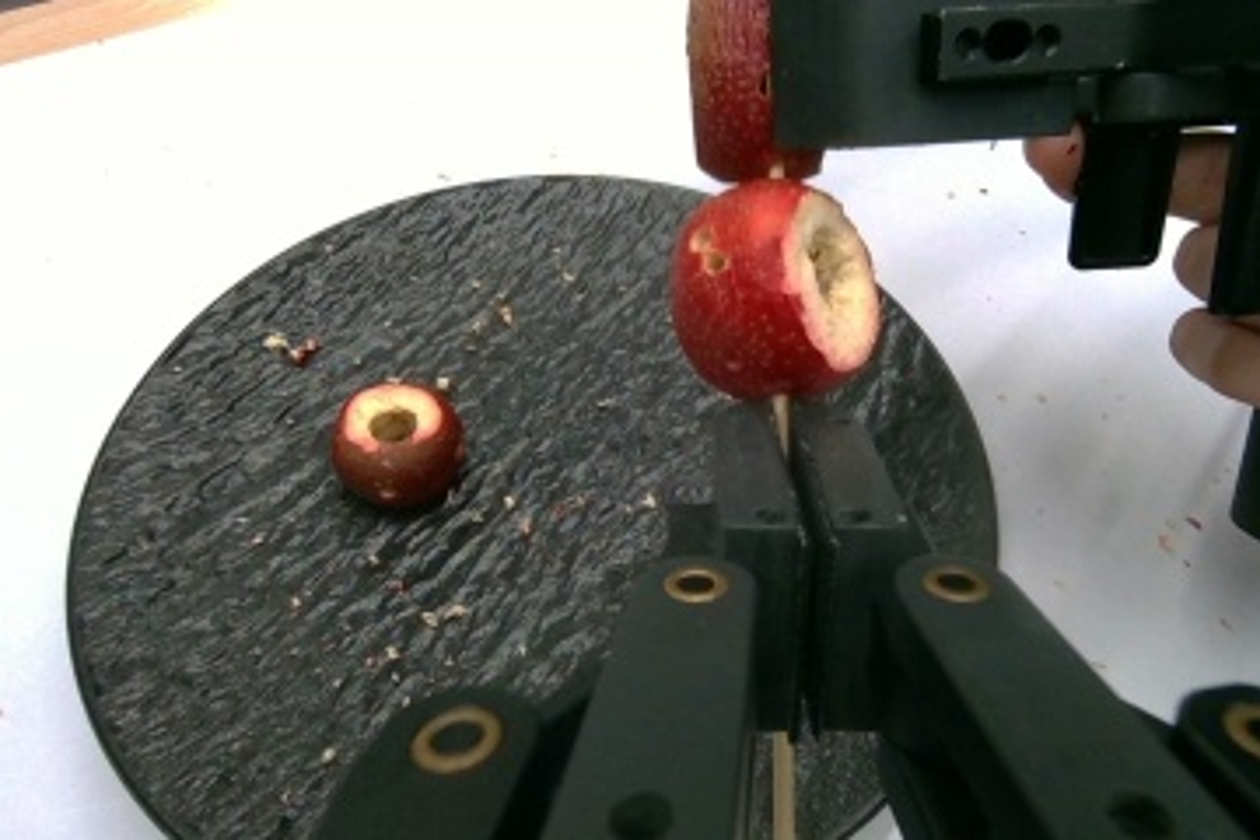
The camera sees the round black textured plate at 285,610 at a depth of 0.161 m.
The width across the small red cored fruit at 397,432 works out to 0.029 m.
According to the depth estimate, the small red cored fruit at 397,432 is 0.181 m from the camera.
